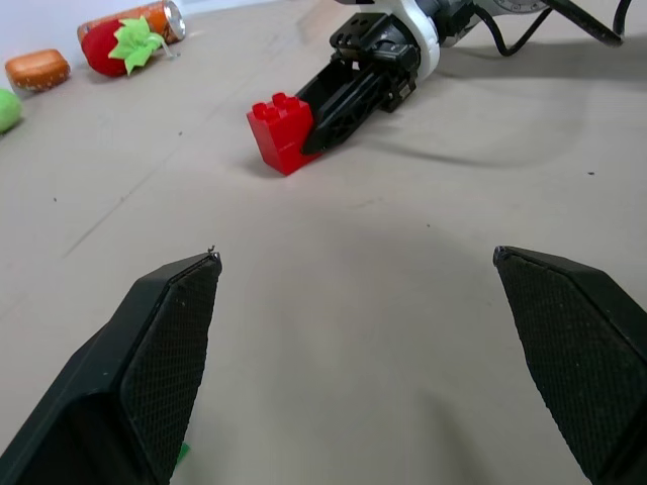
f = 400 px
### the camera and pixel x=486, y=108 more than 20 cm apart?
yep

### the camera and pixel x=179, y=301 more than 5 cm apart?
yep

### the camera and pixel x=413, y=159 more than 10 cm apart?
yep

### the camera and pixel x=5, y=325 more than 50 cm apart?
nope

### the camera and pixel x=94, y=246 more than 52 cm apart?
nope

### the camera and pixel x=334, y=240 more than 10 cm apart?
yep

